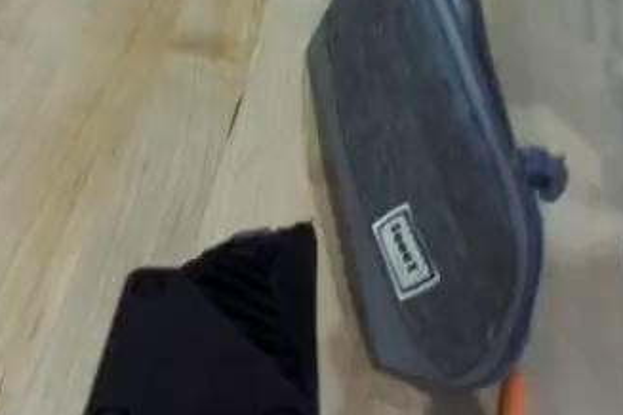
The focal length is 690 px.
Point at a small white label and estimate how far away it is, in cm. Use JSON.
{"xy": [399, 240], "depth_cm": 29.5}
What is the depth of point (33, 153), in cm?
32.3
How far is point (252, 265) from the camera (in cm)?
14.6
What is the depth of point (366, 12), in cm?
33.6
